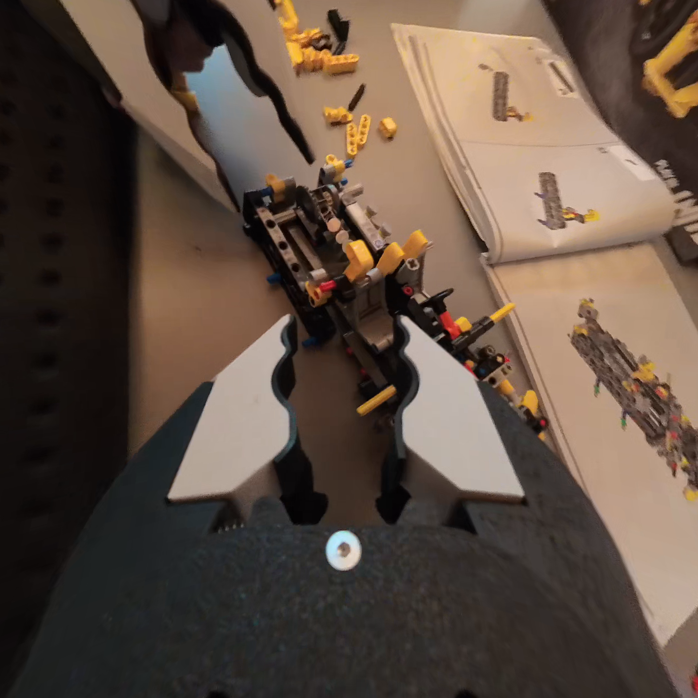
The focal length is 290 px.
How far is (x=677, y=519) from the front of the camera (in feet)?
0.70

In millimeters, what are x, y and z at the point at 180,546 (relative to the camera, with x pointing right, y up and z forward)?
(-31, -36, 54)

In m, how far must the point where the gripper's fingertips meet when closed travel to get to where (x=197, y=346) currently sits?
0.09

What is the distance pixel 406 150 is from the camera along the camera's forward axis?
25.2 cm

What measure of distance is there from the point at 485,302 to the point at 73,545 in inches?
10.86

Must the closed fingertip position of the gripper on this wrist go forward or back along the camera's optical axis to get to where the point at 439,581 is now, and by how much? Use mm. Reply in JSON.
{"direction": "back", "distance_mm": 106}

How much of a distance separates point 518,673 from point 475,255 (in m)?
0.25

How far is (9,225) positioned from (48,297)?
4.5cm

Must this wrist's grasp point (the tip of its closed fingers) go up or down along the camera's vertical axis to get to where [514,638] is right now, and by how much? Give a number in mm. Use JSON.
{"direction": "down", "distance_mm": 55}

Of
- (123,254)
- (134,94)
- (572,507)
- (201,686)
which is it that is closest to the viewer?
(201,686)

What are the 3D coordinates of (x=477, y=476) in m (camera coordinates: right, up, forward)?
(0.029, -0.028, 0.065)

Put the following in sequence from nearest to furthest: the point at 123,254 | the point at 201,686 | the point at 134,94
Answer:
1. the point at 201,686
2. the point at 134,94
3. the point at 123,254

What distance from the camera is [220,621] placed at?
42mm

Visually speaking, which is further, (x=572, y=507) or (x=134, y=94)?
(x=134, y=94)

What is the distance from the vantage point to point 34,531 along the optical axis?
0.405 ft

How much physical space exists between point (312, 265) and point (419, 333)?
101mm

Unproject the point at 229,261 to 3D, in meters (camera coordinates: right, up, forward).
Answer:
(-0.079, 0.057, 0.193)

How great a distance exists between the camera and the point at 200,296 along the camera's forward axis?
0.601 ft

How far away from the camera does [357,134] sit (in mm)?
243

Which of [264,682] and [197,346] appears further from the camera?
[197,346]

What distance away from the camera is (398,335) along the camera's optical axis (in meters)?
0.12

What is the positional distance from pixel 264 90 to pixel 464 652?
0.23 metres

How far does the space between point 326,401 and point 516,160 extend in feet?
0.90

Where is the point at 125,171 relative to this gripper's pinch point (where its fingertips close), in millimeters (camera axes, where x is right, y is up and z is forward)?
(-143, 99, 35)

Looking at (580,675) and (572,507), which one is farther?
(572,507)

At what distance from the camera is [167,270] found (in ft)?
0.60

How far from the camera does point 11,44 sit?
0.17 meters
